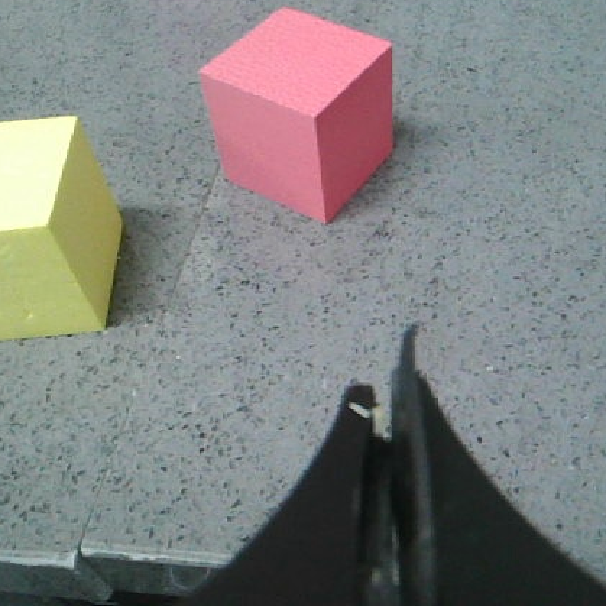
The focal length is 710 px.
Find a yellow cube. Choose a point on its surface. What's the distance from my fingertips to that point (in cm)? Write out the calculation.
Where the fingertips would meet: pixel (393, 437), depth ≈ 11.7 cm
Yellow cube: pixel (19, 216), depth ≈ 24.4 cm
Ahead = object depth - fingertip depth = 24.4 - 11.7 = 12.7 cm
Right of the fingertips ≈ -12.4 cm
Down from the fingertips ≈ -4.1 cm
Straight-line distance = √(ahead² + right² + down²) = √(12.7² + (-12.4)² + (-4.1)²) = 18.2 cm
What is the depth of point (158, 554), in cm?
22.8
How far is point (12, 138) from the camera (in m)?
0.27
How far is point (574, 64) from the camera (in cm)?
40.5
